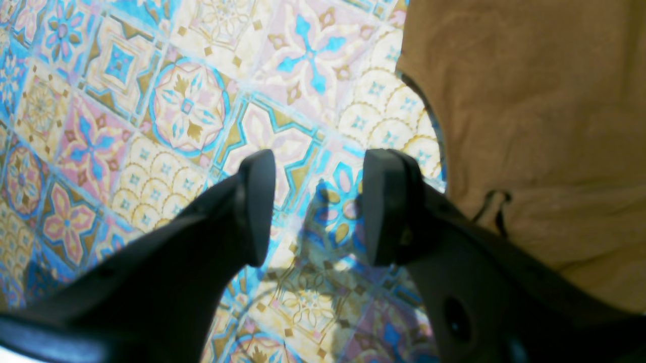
Is pixel <622, 35> less than 40 cm from the camera? Write 1 for yes and 0 for no.

1

Pixel <388, 280> is how far from the camera?

22.3 cm or so.

nearer the camera? pixel <313, 261> or pixel <447, 118>

Pixel <447, 118> is the nearer one.

Can you tell how far pixel <300, 132> is from the camera?

Close to 23.2 cm.

